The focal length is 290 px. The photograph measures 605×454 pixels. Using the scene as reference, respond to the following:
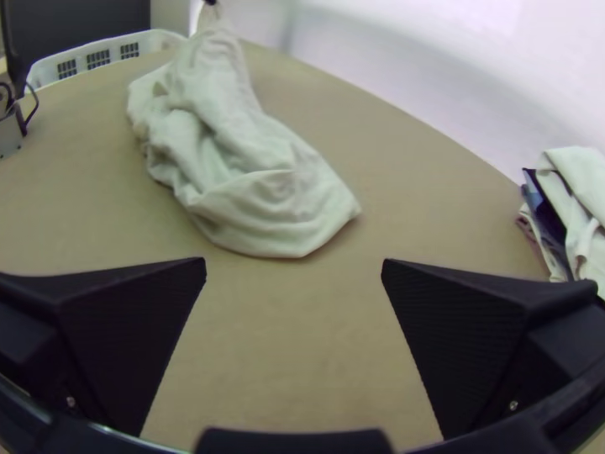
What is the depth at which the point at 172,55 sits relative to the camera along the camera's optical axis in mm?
597

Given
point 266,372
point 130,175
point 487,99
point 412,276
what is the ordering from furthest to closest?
point 487,99, point 130,175, point 266,372, point 412,276

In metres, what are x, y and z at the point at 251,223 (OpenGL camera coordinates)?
(-0.043, 0.003, -0.245)

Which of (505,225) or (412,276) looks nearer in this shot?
(412,276)

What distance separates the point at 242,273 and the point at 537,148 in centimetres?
56.9

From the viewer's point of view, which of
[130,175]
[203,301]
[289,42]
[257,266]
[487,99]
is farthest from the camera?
[289,42]

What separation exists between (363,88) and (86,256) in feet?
2.135

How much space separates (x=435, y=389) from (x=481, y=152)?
0.581 metres

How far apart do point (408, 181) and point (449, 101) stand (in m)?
0.290

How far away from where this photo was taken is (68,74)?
2.273ft

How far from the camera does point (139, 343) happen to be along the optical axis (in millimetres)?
64

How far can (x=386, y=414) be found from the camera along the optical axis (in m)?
0.174

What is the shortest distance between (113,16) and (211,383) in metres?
1.772

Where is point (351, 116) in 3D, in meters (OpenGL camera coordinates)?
(0.086, 0.189, -0.467)

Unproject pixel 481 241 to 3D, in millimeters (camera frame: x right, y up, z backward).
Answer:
(219, -24, -307)

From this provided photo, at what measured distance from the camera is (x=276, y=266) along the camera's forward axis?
250mm

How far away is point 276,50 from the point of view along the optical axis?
746 millimetres

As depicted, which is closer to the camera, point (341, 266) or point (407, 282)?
point (407, 282)

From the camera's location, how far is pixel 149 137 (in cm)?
27.0

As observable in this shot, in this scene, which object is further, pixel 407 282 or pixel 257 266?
pixel 257 266

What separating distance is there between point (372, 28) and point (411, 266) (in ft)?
2.108

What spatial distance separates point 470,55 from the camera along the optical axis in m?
0.417

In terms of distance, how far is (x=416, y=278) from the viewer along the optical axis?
0.084m
